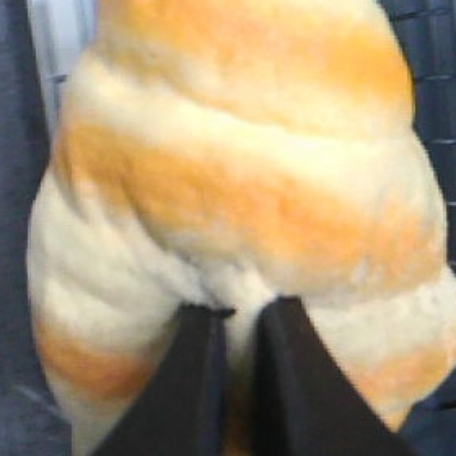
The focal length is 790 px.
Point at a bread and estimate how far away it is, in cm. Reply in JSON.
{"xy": [238, 165], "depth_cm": 10.9}
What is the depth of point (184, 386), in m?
0.088
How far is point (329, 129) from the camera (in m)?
0.115
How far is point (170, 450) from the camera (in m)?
0.076
